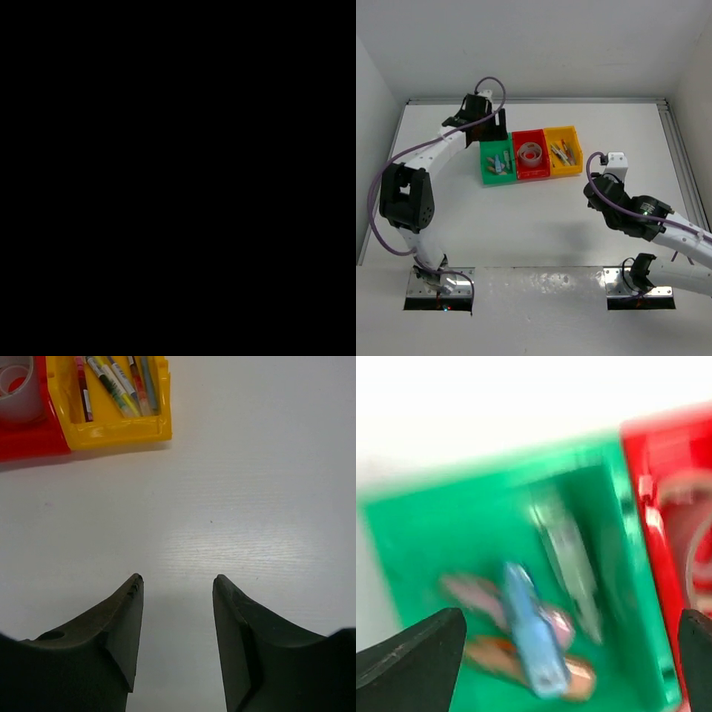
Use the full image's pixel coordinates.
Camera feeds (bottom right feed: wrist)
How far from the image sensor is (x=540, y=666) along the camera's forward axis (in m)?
0.253

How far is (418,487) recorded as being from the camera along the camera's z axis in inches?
7.93

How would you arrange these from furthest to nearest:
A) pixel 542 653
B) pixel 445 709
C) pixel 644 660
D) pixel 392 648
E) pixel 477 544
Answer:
pixel 477 544 > pixel 542 653 > pixel 644 660 > pixel 445 709 > pixel 392 648

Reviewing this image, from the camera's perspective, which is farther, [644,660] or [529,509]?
[529,509]

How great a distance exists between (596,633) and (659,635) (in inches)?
2.71

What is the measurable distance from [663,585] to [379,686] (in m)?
0.155

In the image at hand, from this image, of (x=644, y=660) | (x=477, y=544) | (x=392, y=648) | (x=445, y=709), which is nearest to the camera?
(x=392, y=648)

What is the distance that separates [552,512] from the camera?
0.911ft

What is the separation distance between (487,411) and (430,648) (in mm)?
187

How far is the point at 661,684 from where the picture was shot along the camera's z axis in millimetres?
215

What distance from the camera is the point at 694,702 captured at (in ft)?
0.391

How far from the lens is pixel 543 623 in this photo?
0.258 metres

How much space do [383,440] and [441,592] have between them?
9.5 centimetres

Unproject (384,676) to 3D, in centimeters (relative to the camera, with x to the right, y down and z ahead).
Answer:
(-3.1, 3.0, 9.4)

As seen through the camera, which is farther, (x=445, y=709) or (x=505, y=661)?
(x=505, y=661)

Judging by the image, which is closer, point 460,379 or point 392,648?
point 392,648

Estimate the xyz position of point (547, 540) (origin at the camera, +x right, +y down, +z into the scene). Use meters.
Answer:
(0.009, 0.004, 0.275)

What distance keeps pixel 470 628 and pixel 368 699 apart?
0.622ft

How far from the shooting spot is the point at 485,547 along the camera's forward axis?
0.902 feet

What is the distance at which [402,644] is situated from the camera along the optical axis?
4.32 inches

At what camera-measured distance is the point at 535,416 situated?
0.911ft

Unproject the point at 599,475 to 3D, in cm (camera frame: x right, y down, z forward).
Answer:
(3.3, -2.9, 22.1)

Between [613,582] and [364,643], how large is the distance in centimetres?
15.6
